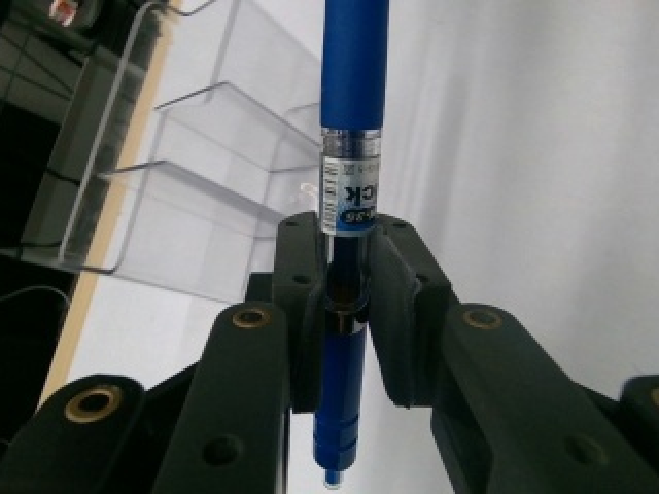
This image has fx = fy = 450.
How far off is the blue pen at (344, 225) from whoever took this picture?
Close to 0.089 metres.

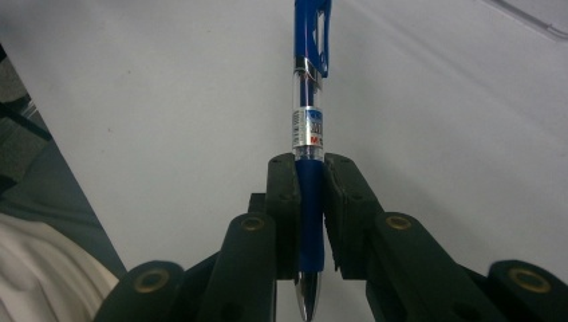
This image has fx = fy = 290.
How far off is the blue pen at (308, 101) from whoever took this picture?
Close to 0.098 metres.

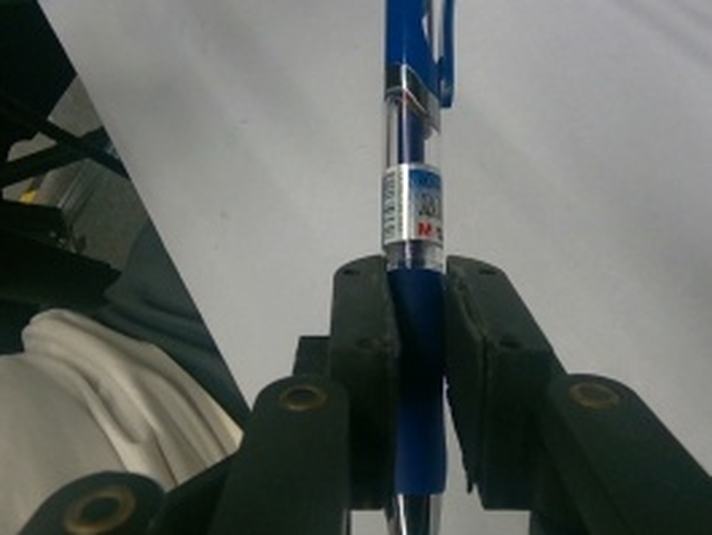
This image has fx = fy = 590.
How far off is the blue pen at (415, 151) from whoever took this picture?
Close to 0.099 metres.

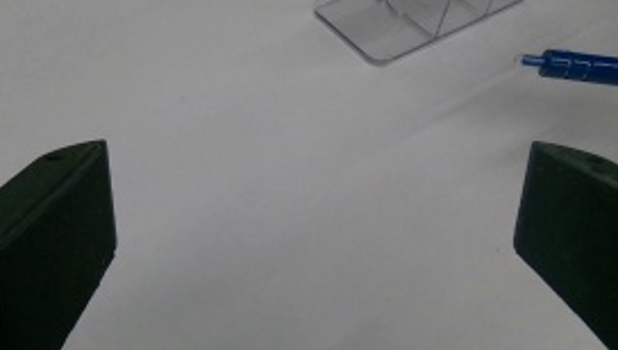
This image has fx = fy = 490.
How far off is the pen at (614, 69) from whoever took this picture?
Close to 0.209 metres.

